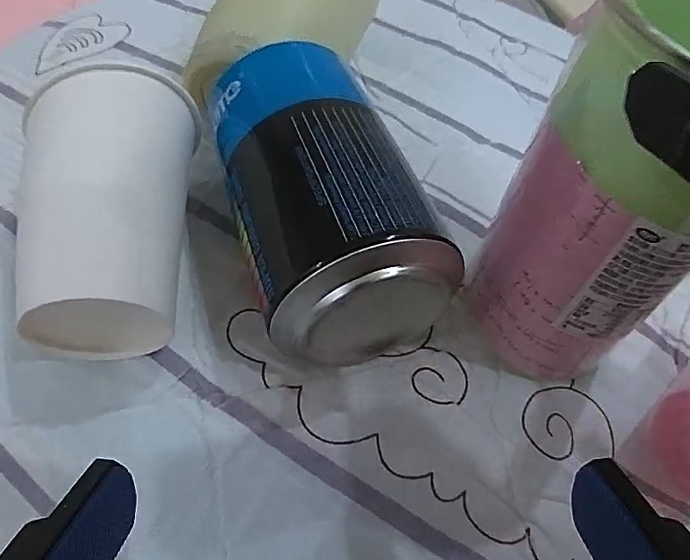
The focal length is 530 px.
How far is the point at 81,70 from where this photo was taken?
0.157 metres

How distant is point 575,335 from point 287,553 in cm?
11.3

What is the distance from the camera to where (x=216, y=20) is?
0.686 feet

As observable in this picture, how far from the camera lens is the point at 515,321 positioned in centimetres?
17.2

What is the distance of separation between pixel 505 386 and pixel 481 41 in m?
0.248

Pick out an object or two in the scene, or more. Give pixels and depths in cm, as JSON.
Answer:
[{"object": "white paper cup", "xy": [100, 211], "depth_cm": 14.4}]

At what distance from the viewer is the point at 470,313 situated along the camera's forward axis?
19.8 cm

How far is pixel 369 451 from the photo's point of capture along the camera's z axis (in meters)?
0.163

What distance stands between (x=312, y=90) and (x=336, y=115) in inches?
0.64

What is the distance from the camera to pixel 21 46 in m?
0.281

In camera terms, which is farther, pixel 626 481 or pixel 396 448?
pixel 396 448

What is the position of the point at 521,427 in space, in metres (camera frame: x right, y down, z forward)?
(0.061, 0.051, 0.173)

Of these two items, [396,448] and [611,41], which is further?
[396,448]

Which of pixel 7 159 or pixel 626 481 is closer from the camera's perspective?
pixel 626 481

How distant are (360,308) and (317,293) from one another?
15mm

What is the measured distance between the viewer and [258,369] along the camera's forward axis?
17.6 cm

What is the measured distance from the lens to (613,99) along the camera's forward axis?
0.109 meters

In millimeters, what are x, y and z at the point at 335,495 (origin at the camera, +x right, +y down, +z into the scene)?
(-3, 66, 154)
